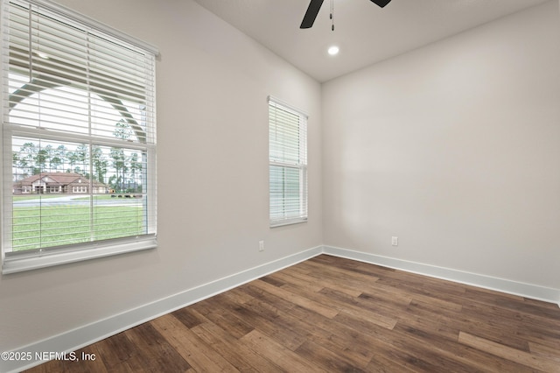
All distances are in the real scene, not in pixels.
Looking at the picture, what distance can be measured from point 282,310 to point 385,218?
203 centimetres

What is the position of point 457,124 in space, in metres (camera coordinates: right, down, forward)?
(2.09, -0.73, 2.79)

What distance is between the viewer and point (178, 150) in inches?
86.7

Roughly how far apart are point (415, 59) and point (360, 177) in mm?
1704

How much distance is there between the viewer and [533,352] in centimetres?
159

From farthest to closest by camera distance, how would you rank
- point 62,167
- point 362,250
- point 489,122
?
point 362,250, point 489,122, point 62,167

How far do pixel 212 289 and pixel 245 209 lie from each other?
0.91m

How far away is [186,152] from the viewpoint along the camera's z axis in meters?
2.26

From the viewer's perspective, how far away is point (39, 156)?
156 centimetres

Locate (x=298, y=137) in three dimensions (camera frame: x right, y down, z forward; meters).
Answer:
(0.29, -0.76, 3.69)

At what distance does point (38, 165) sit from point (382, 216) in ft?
11.9

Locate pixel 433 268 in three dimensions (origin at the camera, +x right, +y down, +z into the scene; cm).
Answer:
(192, 102, 296)

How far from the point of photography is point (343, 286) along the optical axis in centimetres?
267

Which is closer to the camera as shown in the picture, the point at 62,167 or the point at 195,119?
the point at 62,167

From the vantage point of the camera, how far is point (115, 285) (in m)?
1.83

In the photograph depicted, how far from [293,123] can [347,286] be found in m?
2.33

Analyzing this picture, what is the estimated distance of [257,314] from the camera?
2.08 m

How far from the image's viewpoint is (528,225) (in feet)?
7.90

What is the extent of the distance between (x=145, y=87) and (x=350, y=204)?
3.05 metres

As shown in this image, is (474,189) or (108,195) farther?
(474,189)

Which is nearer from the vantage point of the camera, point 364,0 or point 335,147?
point 364,0

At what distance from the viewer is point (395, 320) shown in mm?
1980

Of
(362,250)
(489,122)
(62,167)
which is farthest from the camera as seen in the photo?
(362,250)
